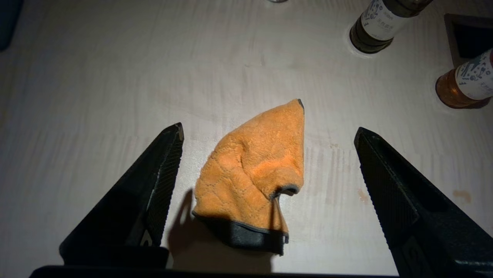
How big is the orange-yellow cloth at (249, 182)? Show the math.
True size ≈ 15.1 cm
Opposite edges: (241, 223), (264, 112)
Size in pixels = √((264 − 241)² + (223 − 112)²) = 113 px
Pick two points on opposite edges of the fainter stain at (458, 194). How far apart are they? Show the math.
True size ≈ 3.2 cm
Opposite edges: (452, 192), (471, 198)
Size in pixels = √((471 − 452)² + (198 − 192)²) = 20 px
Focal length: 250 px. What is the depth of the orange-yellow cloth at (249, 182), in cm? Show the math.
Depth = focal length × true size / size in pixels = 250 × 15.1 / 113 = 33.4 cm
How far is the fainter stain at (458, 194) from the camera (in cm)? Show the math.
Depth = focal length × true size / size in pixels = 250 × 3.2 / 20 = 40.0 cm
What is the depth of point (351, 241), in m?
0.357
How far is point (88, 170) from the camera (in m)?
0.337
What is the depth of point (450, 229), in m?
0.070
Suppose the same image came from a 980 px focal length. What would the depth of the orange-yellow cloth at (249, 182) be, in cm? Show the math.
Depth = focal length × true size / size in pixels = 980 × 15.1 / 113 = 131.0 cm
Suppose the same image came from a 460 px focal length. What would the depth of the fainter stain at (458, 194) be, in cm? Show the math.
Depth = focal length × true size / size in pixels = 460 × 3.2 / 20 = 73.6 cm
